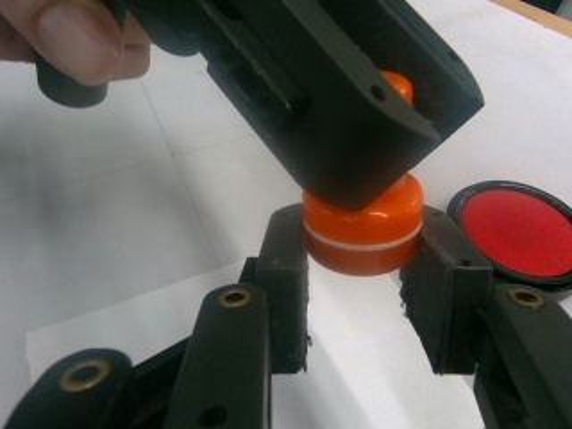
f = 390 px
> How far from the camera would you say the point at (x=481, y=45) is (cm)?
34.0 cm
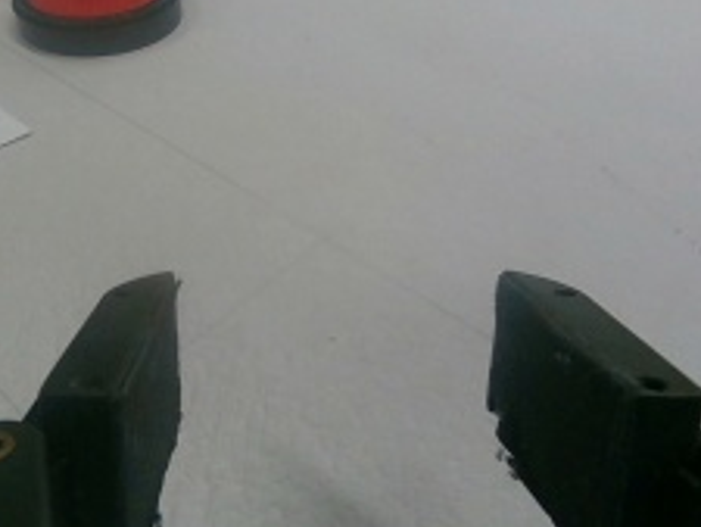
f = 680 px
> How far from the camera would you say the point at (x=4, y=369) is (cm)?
15.4 cm
